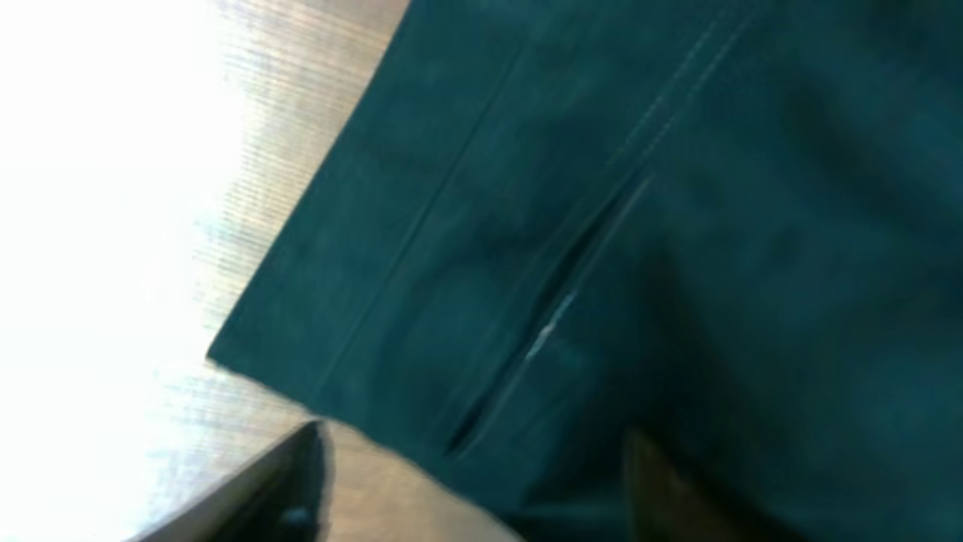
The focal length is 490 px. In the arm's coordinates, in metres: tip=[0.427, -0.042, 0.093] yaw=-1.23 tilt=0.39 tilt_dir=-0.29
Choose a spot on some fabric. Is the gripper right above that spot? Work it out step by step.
Fabric: at (623, 232)
Where the gripper would land: (417, 319)
Error right in the image ≈ 0.086 m
Error up in the image ≈ 0.035 m
Image right, in the arm's axes = (cos(yaw), sin(yaw)) = (cos(-1.23), sin(-1.23)) = (0.334, -0.942)
Image up, in the arm's axes = (-sin(yaw), cos(yaw)) = (0.942, 0.334)
Move = error right × image right + error up × image up = 0.086 × (0.334, -0.942) + 0.035 × (0.942, 0.334) = (0.062, -0.069) m
Goal = tip + move = (0.427, -0.042) + (0.062, -0.069) = (0.489, -0.111) m
Distance to move = √(0.062² + (-0.069)²) = 0.093 m
Lined up (within 0.02 m)? 0.093 ≥ 0.02, so no
